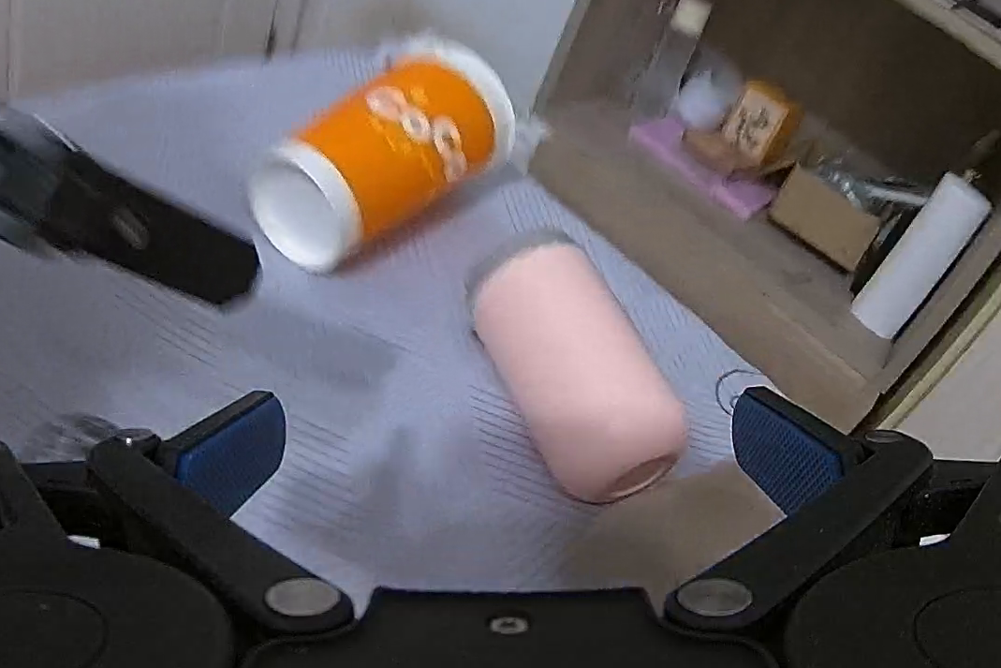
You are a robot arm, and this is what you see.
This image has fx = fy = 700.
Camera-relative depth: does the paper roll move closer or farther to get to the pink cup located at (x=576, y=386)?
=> Closer
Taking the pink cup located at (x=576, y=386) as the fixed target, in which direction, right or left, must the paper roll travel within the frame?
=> Left
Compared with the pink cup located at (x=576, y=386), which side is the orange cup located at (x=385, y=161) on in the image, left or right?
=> Left
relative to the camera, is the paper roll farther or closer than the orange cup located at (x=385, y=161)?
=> Farther
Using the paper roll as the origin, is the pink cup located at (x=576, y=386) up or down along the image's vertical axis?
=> Down
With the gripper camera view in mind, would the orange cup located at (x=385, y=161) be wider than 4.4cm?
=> Yes
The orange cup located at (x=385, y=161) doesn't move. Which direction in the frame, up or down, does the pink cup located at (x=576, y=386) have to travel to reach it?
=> Up
